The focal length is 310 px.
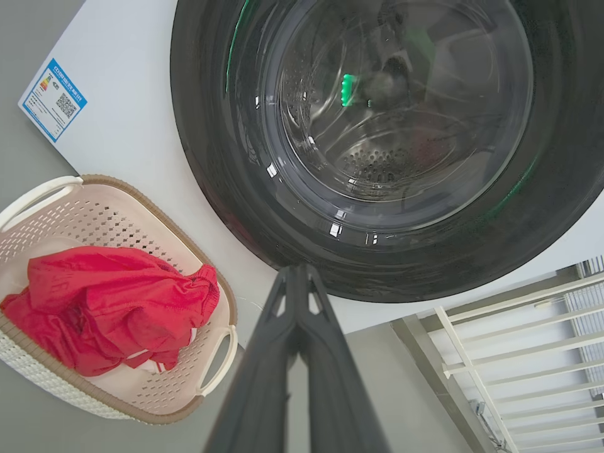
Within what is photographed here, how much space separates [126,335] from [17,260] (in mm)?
148

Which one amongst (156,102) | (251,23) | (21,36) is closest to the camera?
(251,23)

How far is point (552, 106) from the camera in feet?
0.910

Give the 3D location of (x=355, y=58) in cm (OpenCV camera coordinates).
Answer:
(5.8, -18.3, 32.6)

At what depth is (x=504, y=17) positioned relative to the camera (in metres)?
0.261

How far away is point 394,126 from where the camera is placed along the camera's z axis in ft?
1.156

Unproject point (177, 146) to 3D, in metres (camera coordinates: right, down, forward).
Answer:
(-0.159, -0.101, 0.391)

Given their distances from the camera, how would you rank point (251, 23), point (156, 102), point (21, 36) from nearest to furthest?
point (251, 23) → point (156, 102) → point (21, 36)

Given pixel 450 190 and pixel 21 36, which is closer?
pixel 450 190

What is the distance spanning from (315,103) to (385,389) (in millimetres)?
1017

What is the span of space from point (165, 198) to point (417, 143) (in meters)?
0.343

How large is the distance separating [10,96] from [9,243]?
284 mm

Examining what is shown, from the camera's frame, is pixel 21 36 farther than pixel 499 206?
Yes

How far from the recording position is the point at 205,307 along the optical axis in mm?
372

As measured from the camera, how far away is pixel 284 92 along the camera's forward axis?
0.355 meters

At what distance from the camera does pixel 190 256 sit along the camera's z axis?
44.7 centimetres

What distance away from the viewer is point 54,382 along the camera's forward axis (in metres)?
0.283

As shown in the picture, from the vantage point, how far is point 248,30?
0.980 ft

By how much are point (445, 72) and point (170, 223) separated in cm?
38.1

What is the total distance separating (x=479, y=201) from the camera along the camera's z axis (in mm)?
341

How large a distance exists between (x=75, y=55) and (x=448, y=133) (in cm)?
44.6

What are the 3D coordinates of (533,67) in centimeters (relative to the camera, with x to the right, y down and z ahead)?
(21.5, -14.8, 27.1)

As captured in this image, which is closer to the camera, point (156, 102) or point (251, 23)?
point (251, 23)
